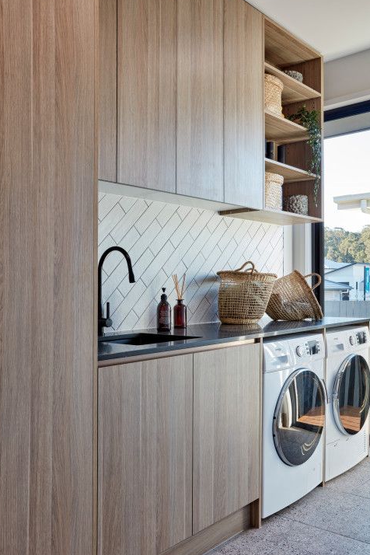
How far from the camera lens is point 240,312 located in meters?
2.91

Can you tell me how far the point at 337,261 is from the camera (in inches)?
158

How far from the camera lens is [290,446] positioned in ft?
8.39

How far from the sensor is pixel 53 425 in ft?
4.63

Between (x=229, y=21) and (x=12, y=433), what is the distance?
2.33 m

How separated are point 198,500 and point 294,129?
7.73 ft

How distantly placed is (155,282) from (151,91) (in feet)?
3.28

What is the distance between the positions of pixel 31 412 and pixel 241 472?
4.21 feet

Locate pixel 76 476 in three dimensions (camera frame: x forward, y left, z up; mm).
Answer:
(1482, 313, -574)

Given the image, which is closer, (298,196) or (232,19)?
(232,19)

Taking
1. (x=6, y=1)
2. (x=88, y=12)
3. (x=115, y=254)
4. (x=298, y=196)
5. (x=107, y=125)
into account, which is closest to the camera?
(x=6, y=1)

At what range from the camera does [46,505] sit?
1.39 meters

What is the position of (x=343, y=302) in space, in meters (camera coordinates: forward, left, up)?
(3.97, -1.22, -0.20)

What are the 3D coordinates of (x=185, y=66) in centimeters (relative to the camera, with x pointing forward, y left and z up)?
(240, 0, 98)

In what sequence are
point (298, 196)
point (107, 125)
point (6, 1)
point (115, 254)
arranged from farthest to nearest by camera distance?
point (298, 196)
point (115, 254)
point (107, 125)
point (6, 1)

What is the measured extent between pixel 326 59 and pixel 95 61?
2758 mm

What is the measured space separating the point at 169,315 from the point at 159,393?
817 millimetres

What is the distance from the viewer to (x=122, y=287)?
2.58 m

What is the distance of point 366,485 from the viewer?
2985 mm

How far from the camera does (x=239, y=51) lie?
2.78 meters

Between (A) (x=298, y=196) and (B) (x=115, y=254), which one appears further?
(A) (x=298, y=196)

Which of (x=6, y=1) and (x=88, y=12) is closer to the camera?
(x=6, y=1)

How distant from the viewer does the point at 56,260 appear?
1424mm
